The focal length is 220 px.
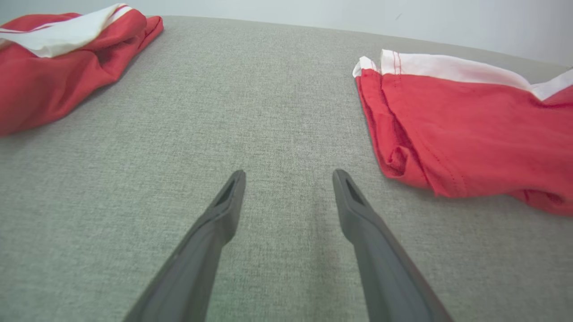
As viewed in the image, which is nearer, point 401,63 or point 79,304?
point 79,304

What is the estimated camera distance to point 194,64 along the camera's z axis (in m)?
0.221

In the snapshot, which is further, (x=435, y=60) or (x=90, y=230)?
(x=435, y=60)

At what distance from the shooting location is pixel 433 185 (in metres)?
0.130

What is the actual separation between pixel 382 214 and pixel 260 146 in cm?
9.2

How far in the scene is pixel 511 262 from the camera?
0.125 metres

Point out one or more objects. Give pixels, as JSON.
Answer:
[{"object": "garment", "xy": [474, 130]}]

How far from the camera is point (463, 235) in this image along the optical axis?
0.132m

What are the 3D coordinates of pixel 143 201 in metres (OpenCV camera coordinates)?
(-0.085, 0.018, 0.127)

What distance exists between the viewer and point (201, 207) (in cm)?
12.7

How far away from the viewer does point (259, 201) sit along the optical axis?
13.2 cm

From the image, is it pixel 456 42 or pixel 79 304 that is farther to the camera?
pixel 456 42

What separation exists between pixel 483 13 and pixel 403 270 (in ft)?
2.406

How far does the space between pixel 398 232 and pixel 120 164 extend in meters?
0.182

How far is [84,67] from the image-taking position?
170mm

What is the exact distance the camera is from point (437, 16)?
0.502 metres

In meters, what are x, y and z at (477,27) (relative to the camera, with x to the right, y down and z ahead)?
(0.472, -0.358, 0.508)

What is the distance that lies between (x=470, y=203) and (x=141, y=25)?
338mm
